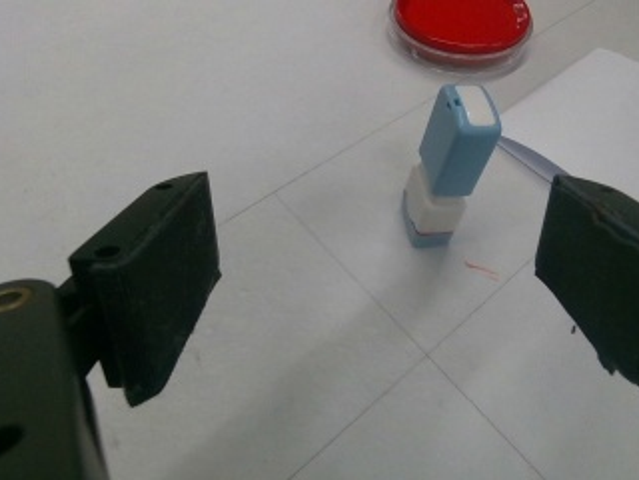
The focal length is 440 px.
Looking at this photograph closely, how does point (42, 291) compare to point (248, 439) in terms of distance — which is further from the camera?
point (248, 439)

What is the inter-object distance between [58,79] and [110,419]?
7.12 inches

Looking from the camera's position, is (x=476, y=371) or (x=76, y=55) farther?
(x=76, y=55)

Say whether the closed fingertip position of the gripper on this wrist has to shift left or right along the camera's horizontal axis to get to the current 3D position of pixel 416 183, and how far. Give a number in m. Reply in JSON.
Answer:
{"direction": "right", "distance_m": 0.024}

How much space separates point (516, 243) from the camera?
0.556ft

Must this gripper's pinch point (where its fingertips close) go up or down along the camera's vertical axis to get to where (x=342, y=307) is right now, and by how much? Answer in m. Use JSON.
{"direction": "down", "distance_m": 0.029}

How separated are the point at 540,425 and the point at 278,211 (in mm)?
123

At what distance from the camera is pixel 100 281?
70mm

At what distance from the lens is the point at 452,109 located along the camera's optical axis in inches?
4.94

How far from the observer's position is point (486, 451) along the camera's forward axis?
0.428 ft

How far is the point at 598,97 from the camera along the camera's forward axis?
206mm

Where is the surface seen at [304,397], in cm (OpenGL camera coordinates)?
(-0.5, -5.1, -14.2)

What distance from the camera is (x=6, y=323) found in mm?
66

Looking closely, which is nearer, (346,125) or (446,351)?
(446,351)

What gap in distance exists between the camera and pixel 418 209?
6.17 inches

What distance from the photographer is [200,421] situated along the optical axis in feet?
0.457

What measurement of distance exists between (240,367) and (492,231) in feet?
0.363

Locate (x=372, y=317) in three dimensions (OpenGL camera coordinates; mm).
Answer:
(19, -28, -155)

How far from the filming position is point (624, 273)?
7.4cm

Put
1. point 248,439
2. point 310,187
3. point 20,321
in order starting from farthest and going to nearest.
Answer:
point 310,187 > point 248,439 > point 20,321

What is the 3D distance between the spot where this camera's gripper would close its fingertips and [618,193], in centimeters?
5.5

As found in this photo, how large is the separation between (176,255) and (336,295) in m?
0.083

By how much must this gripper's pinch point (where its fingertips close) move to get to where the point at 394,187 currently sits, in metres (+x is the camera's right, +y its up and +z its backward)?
(0.021, 0.018, -0.080)

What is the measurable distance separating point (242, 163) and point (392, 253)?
79 millimetres

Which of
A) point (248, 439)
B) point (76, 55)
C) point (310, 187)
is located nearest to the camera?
point (248, 439)

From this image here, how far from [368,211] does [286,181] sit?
0.039 metres

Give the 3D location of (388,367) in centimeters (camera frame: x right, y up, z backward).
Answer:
(2.4, -4.3, -14.5)
